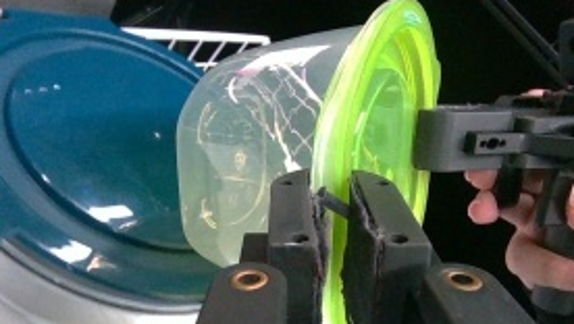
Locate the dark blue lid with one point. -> <42, 154>
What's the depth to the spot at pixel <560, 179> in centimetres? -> 19.6 cm
